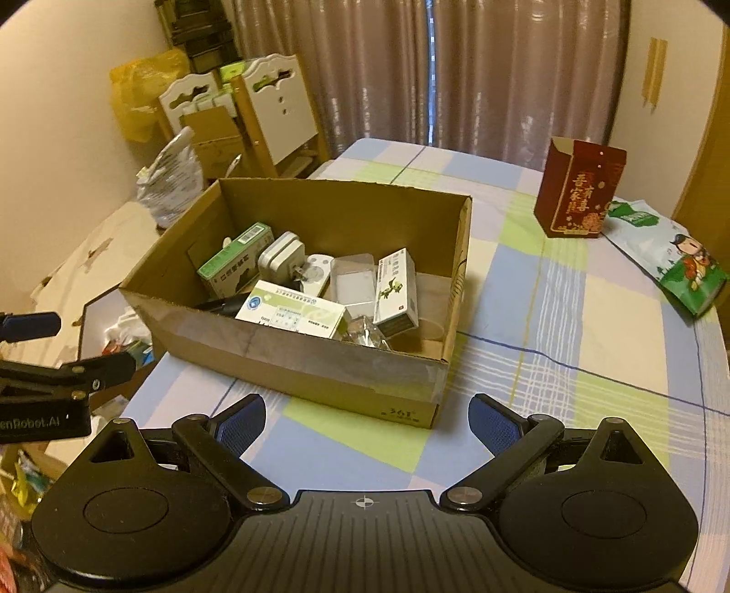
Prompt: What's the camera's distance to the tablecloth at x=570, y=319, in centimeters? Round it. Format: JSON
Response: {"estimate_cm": 37}

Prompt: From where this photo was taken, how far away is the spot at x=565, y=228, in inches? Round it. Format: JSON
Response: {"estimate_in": 18}

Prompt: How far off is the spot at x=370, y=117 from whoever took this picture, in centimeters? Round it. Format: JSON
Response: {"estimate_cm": 146}

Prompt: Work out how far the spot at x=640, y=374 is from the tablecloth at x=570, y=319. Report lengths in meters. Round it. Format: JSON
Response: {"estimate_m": 0.12}

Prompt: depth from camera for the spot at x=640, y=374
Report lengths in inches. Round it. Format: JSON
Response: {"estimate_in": 12}

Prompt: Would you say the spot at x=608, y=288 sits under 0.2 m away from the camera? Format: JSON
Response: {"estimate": false}

